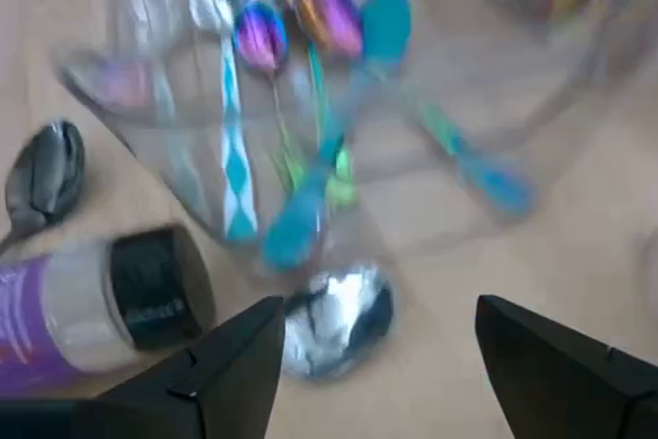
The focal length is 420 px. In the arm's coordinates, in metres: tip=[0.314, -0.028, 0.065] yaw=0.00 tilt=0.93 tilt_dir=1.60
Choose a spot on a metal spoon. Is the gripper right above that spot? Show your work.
Metal spoon: pixel (336, 320)
Going straight down, the gripper lands at: (372, 377)
Gap right in the image ≈ -0.014 m
Gap up in the image ≈ 0.022 m
Image right, in the arm's axes = (cos(yaw), sin(yaw)) = (cos(0.00), sin(0.00)) = (1.000, 0.000)
Image up, in the arm's axes = (-sin(yaw), cos(yaw)) = (0.000, 1.000)
Move = gap right · image right + gap up · image up = -0.014 · (1.000, 0.000) + 0.022 · (0.000, 1.000) = (-0.014, 0.022) m
Goal = tip + move = (0.314, -0.028) + (-0.014, 0.022) = (0.300, -0.006) m
Length of the move = √((-0.014)² + 0.022²) = 0.026 m
Lined up (within 0.02 m)? 0.026 ≥ 0.02, so no
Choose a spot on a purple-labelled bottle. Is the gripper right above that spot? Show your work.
Purple-labelled bottle: pixel (41, 316)
Going straight down, the gripper lands at: (372, 377)
Gap right in the image ≈ -0.107 m
Gap up in the image ≈ 0.008 m
Image right, in the arm's axes = (cos(yaw), sin(yaw)) = (cos(0.00), sin(0.00)) = (1.000, 0.000)
Image up, in the arm's axes = (-sin(yaw), cos(yaw)) = (0.000, 1.000)
Move = gap right · image right + gap up · image up = -0.107 · (1.000, 0.000) + 0.008 · (0.000, 1.000) = (-0.107, 0.008) m
Goal = tip + move = (0.314, -0.028) + (-0.107, 0.008) = (0.207, -0.020) m
Length of the move = √((-0.107)² + 0.008²) = 0.107 m
Lined up (within 0.02 m)? 0.107 ≥ 0.02, so no
